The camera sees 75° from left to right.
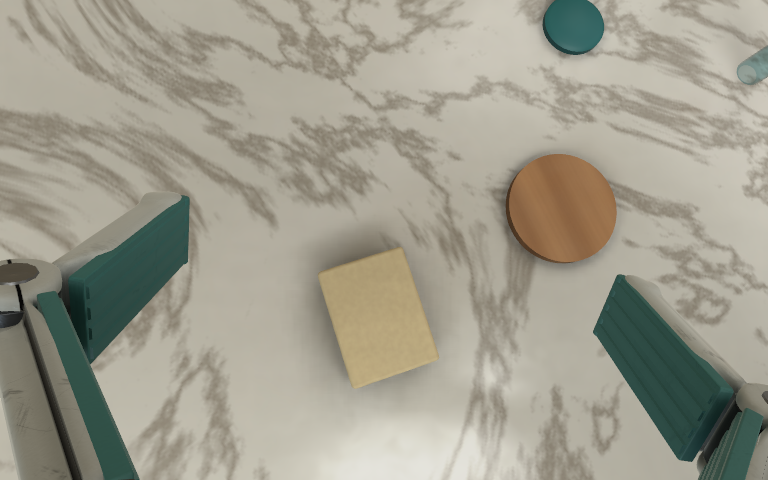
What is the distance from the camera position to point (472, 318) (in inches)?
17.18

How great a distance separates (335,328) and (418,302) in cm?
6.6

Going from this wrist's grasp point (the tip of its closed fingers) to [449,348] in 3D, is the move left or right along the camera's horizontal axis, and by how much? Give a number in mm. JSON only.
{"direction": "right", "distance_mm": 50}

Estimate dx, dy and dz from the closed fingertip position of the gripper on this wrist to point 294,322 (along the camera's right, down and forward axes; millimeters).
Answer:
(-82, 61, 251)

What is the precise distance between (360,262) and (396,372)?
0.087 m

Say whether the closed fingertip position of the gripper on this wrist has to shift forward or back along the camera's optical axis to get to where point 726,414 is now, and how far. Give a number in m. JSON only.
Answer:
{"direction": "back", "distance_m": 0.050}

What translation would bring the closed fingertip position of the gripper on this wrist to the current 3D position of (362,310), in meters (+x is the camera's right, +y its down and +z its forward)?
(-0.022, 0.045, 0.208)

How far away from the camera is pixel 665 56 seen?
49.8 cm

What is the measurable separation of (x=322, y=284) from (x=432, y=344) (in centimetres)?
9.5

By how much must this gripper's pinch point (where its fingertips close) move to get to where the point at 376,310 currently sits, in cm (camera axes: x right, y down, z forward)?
(-1.2, 4.5, 20.9)

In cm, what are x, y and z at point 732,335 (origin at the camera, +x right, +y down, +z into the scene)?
(31.6, 8.7, 45.3)

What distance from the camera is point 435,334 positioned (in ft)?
1.415

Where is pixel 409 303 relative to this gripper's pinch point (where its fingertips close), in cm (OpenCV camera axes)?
(1.4, 4.0, 21.2)

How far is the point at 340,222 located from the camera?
0.441 m

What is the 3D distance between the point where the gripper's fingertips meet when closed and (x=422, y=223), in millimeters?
278

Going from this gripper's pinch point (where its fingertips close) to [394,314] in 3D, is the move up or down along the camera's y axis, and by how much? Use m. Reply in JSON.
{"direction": "down", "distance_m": 0.048}

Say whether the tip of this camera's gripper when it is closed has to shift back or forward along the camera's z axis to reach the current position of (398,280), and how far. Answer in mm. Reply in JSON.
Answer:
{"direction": "forward", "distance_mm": 214}

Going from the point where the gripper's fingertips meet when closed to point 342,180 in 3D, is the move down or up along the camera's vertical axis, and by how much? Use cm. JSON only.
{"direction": "up", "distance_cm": 6.2}

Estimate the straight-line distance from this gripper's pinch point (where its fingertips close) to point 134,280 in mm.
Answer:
82

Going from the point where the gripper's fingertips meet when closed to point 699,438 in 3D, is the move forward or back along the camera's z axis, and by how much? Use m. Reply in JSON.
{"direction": "back", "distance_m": 0.048}
